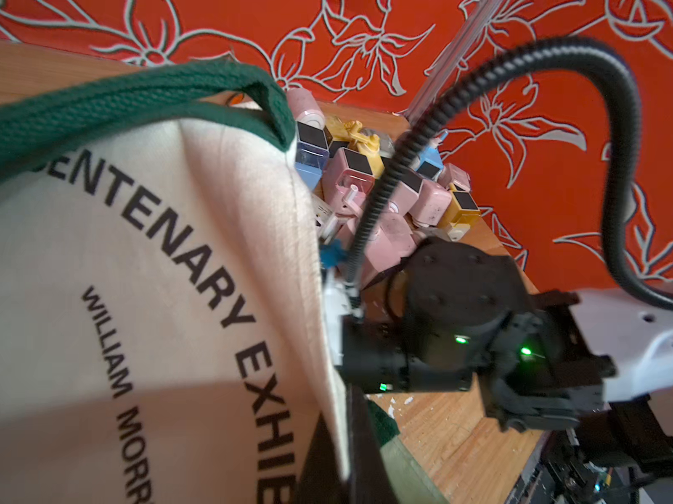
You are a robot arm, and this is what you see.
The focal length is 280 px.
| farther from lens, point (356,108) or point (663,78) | point (356,108) |
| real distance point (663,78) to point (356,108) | 59.2 cm |
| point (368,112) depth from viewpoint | 74.9 cm |
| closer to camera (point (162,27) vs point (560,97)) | point (162,27) |
